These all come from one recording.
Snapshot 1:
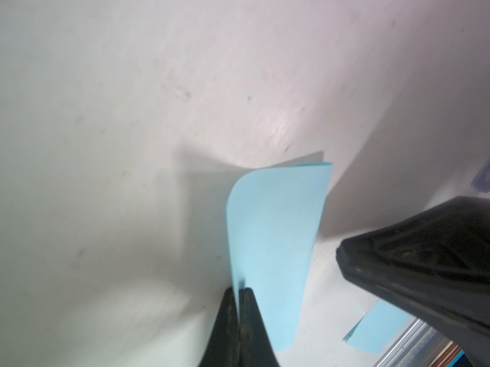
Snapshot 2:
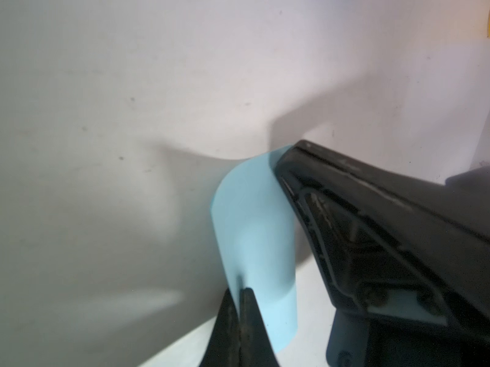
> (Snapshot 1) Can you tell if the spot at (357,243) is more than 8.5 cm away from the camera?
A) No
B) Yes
B) Yes
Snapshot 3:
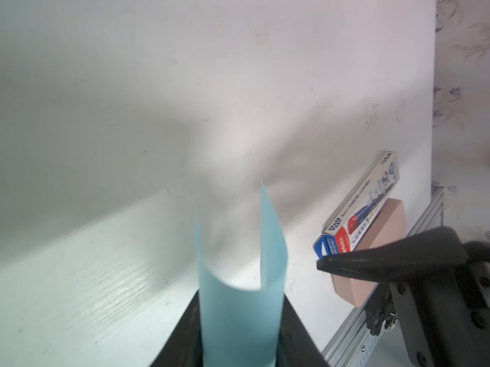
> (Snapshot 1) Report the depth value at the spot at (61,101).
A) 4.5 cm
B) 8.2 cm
A) 4.5 cm
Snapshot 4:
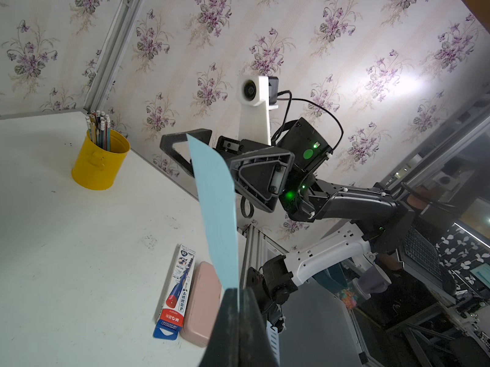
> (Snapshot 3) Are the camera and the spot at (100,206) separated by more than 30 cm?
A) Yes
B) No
B) No
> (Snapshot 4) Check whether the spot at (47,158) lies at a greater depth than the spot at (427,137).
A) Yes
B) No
B) No
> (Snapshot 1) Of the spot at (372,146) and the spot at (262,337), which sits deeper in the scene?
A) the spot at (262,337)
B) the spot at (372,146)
B) the spot at (372,146)
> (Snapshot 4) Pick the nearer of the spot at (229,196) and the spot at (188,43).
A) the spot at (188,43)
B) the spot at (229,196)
B) the spot at (229,196)
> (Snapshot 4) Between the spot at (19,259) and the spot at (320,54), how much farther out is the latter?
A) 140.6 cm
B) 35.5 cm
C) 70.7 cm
B) 35.5 cm
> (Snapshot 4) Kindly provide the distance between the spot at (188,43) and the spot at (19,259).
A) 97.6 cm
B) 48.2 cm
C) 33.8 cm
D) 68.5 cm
D) 68.5 cm
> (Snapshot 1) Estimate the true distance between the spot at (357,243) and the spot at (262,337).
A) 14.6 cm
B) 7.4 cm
B) 7.4 cm
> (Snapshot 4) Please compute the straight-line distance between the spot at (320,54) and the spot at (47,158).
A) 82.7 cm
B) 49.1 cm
A) 82.7 cm
